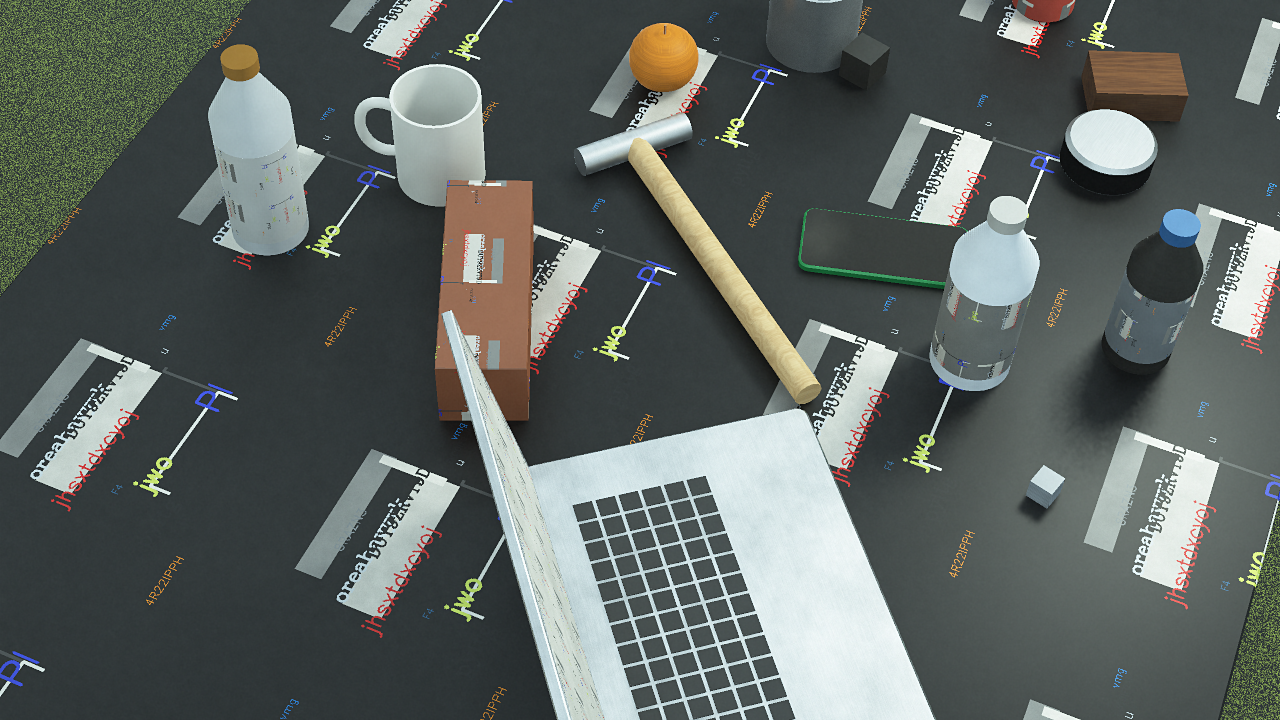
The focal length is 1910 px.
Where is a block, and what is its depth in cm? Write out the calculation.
Position in the image: (1135, 84)
Edge pixels: (1083, 84), (1186, 87)
Apparent span = sqrt((1186 - 1083)**2 + (87 - 84)**2) = 103 px
True span ~ 9.5 cm
Depth = focal length * true span / apparent span = 1910 * 9.5 / 103 = 176.2 cm
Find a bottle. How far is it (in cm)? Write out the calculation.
Position in the image: (985, 299)
Edge pixels: (946, 281), (1028, 304)
Apparent span = sqrt((1028 - 946)**2 + (304 - 281)**2) = 85 px
True span ~ 6.8 cm
Depth = focal length * true span / apparent span = 1910 * 6.8 / 85 = 152.8 cm
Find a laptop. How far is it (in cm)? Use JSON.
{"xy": [695, 574], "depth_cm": 148.5}
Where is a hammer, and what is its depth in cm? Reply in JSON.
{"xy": [700, 240], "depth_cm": 168.5}
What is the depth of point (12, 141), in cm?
283.5
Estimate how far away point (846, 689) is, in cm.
142.7
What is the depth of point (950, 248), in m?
1.71
